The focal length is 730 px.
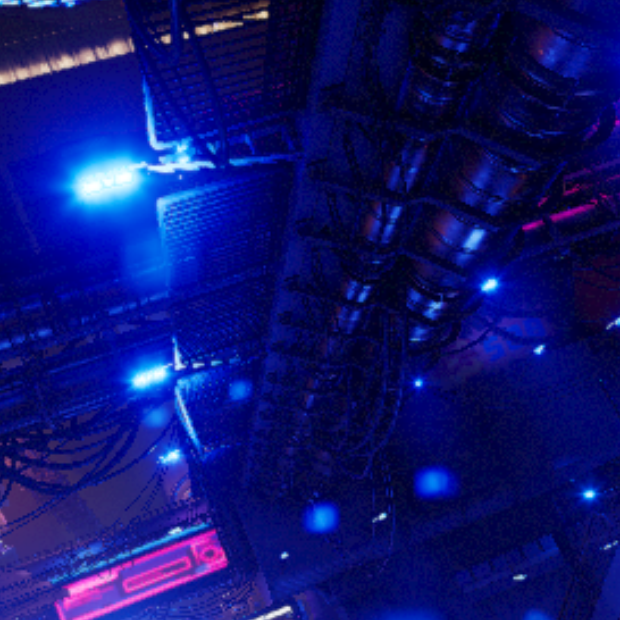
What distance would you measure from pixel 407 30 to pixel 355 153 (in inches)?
89.2

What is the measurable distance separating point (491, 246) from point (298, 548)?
21.6m

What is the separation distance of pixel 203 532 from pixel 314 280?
38859 mm

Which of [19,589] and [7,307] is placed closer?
[7,307]

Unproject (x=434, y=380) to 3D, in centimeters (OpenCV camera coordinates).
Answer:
(638, 389, 3791)

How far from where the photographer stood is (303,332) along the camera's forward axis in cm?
1779

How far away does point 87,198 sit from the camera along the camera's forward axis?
844 inches

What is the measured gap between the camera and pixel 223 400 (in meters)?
20.6

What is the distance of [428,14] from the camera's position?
28.7 ft

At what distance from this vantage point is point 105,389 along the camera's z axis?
70.7 feet

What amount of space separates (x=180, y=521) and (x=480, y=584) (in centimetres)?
2451

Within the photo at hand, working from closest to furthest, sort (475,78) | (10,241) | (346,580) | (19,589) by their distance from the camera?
(475,78)
(10,241)
(346,580)
(19,589)

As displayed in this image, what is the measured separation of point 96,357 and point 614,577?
53.4 feet

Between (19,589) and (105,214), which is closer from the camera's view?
(105,214)

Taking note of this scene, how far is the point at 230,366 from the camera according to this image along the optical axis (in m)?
18.6

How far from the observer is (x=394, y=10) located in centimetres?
977

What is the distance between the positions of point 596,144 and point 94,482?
53.7 feet

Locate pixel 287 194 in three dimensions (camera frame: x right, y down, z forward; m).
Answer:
(-0.42, -1.81, 12.69)

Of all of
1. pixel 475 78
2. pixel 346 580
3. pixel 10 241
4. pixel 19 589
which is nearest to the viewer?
pixel 475 78

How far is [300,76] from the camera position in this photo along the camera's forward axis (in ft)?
34.1

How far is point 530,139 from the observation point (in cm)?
1040

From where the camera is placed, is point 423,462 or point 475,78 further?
point 423,462

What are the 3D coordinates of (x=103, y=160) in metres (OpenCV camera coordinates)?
(-5.62, -3.84, 20.39)
